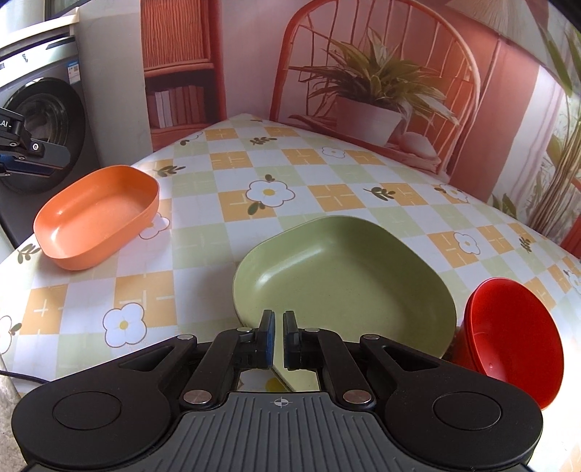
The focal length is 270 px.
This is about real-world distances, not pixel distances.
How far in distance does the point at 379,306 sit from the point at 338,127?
455mm

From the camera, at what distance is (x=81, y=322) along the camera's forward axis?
180mm

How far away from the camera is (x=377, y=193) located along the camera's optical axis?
345mm

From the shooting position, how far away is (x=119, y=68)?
77.9 centimetres

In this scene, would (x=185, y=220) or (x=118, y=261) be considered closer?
(x=118, y=261)

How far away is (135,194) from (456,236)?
0.404 metres

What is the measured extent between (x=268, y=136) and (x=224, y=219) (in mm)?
242

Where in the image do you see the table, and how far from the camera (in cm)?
(203, 247), 25.1 cm

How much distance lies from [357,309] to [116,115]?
1270mm

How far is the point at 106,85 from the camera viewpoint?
842mm

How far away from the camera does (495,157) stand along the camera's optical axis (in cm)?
41.9

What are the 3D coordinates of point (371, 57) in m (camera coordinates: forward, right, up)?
(0.393, 0.177, 0.372)

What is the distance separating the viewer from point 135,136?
99.7 cm

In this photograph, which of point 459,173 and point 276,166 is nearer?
point 276,166

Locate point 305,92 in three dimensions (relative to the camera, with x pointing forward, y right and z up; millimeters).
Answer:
(497, 59, 339)

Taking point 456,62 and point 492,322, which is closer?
point 492,322

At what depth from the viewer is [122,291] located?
207 millimetres

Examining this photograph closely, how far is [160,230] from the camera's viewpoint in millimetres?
263
